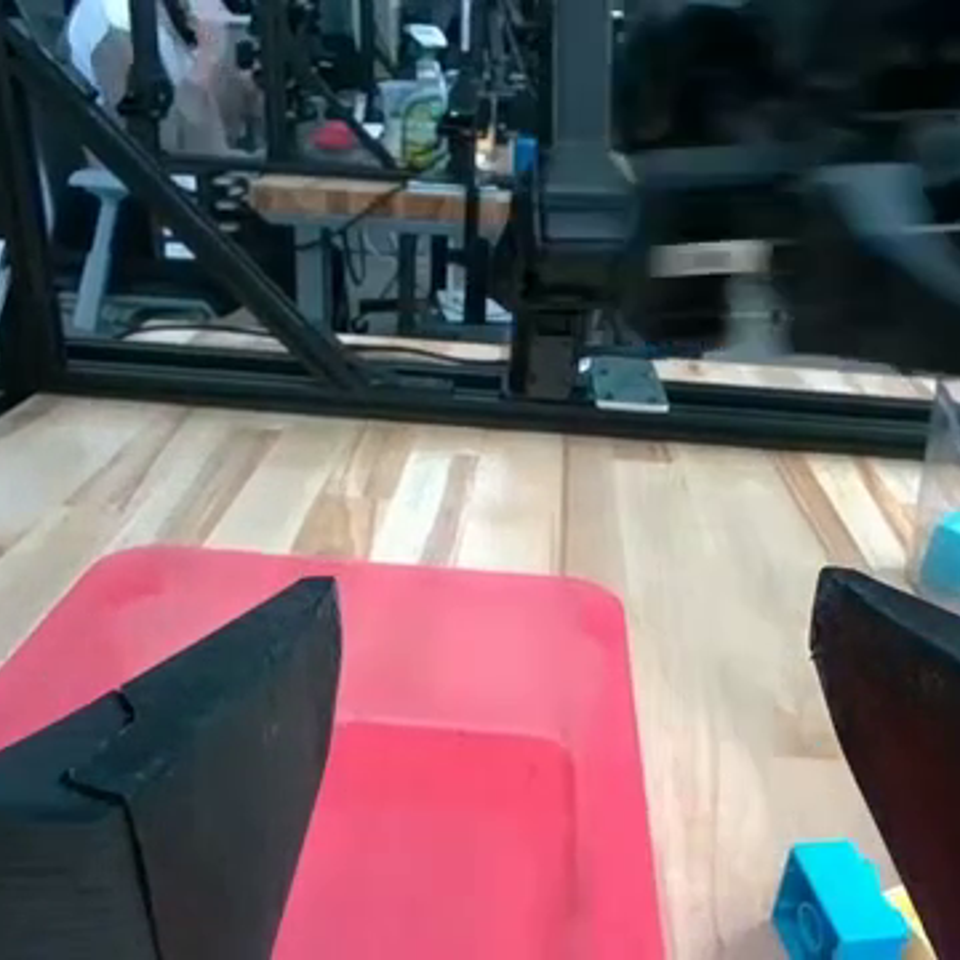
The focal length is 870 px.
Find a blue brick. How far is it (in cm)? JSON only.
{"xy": [833, 918], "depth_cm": 23.4}
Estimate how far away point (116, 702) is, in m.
0.072
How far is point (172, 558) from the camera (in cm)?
32.3
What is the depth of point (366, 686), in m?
0.347
